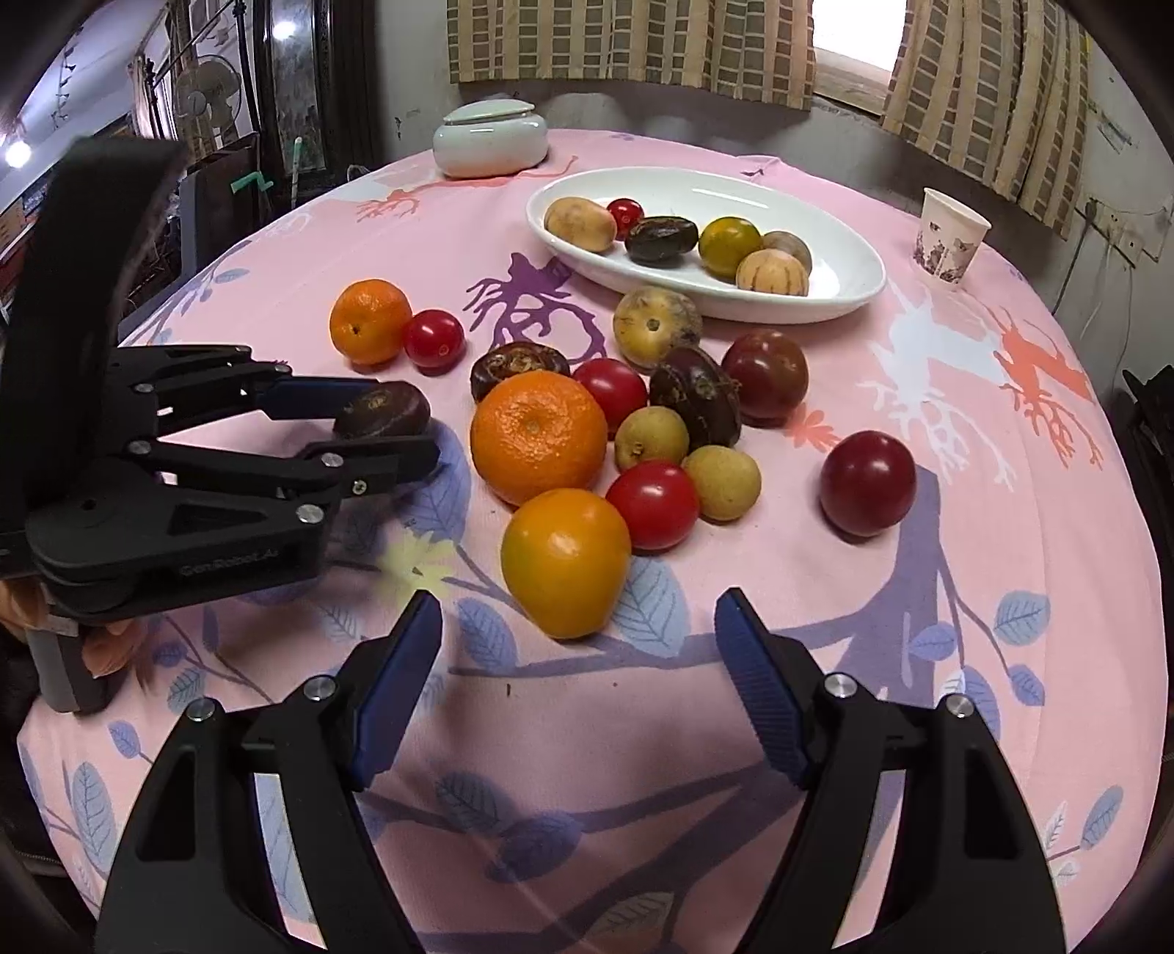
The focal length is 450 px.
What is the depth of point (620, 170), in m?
0.33
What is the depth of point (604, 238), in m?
0.25
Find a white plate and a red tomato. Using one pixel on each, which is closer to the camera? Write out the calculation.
White plate: at (850, 269), depth: about 26.1 cm
Red tomato: at (658, 501), depth: about 13.8 cm
Compare the depths: 13.8 < 26.1
Closer: red tomato
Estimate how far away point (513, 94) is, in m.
0.89
